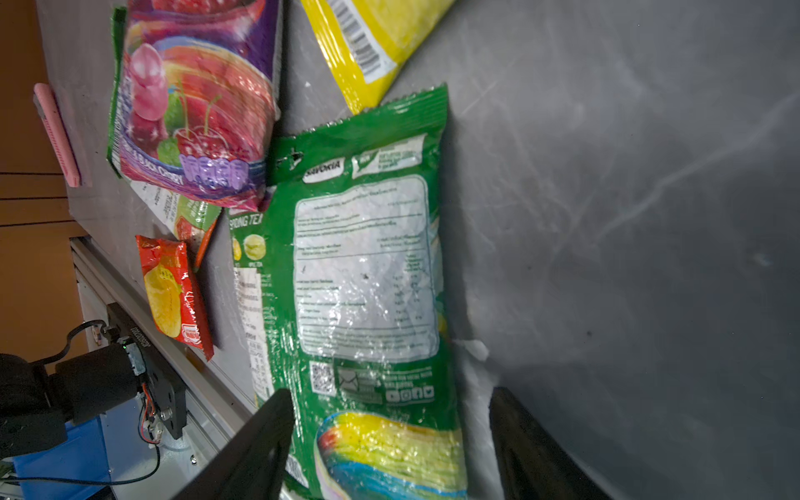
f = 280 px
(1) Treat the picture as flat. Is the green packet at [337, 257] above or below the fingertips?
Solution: above
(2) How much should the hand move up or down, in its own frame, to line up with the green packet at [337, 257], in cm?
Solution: 3.4 centimetres up
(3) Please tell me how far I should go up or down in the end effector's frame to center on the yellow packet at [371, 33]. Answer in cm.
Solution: 10.4 centimetres up
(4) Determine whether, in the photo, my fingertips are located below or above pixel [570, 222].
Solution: below
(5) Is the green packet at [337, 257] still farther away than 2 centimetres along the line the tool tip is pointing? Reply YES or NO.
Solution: YES
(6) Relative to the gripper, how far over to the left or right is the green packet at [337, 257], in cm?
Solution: 1.9 centimetres to the left
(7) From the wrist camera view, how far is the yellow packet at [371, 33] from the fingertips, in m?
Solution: 0.117 metres
